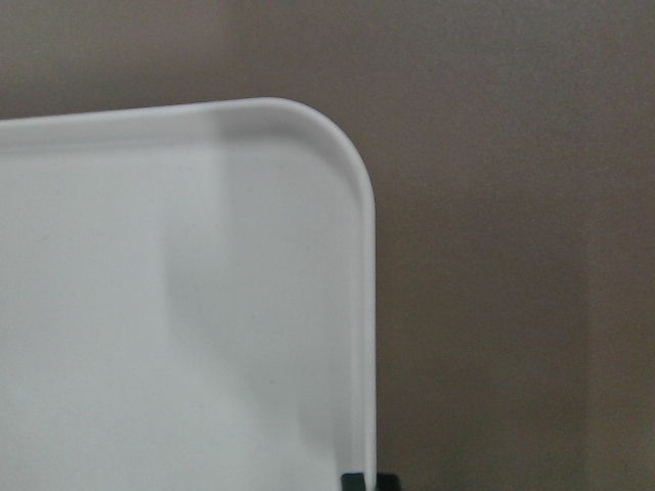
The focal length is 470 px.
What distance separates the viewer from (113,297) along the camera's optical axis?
0.667 ft

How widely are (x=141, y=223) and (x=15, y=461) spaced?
0.126 meters

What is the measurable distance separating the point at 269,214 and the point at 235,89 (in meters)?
0.058

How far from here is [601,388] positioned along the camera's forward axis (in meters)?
0.173

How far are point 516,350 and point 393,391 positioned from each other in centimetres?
5.2

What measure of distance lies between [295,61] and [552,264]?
127 mm

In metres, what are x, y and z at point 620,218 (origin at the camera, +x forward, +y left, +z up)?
(0.166, -0.102, 0.009)

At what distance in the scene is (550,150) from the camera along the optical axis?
170 mm

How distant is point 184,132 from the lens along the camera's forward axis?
0.638 feet

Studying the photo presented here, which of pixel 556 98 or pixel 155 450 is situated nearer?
pixel 556 98

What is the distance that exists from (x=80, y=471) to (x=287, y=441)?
97mm

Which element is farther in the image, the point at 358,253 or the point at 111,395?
the point at 111,395

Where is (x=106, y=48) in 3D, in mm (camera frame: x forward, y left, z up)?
(218, 103, 90)

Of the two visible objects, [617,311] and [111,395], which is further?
[111,395]

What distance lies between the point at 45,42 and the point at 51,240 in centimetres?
9.9

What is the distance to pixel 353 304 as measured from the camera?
7.28 inches

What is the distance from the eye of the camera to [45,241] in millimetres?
210

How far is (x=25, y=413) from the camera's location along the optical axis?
21.3 centimetres

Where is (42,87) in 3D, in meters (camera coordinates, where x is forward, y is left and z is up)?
(0.232, 0.141, 0.077)

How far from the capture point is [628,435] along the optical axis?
17.2cm

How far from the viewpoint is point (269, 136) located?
0.620 ft
